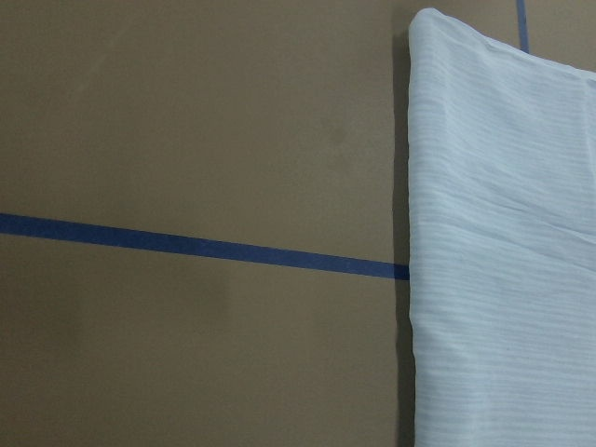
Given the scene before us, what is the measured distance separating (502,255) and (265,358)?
0.18m

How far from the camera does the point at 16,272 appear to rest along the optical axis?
0.21 meters

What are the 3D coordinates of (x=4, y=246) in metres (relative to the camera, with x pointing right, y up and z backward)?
(-0.141, -0.010, -0.207)

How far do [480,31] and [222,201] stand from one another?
0.27 m

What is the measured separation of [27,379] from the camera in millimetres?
199

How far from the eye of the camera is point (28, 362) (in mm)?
200

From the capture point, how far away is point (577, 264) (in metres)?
0.33

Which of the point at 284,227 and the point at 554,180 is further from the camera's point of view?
the point at 554,180

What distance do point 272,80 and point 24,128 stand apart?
0.467ft

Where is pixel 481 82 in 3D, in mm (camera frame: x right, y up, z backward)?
(143, 112, -338)

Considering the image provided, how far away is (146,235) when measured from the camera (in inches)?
9.06

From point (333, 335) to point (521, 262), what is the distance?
0.517 ft

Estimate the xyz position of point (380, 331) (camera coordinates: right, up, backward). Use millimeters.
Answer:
(50, -65, -264)

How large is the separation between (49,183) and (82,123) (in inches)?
1.46

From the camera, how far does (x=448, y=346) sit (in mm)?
273

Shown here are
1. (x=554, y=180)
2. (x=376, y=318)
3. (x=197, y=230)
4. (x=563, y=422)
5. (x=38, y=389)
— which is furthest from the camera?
(x=554, y=180)

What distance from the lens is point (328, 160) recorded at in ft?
0.91

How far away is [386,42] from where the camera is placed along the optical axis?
318mm

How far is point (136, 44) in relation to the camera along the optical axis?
0.25 meters

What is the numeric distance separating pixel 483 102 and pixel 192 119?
0.735 feet

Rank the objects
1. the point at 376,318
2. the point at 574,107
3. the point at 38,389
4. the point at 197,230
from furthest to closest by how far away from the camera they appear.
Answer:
1. the point at 574,107
2. the point at 376,318
3. the point at 197,230
4. the point at 38,389

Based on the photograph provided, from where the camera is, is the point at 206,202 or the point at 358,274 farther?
the point at 358,274

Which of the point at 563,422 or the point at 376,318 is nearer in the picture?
the point at 376,318
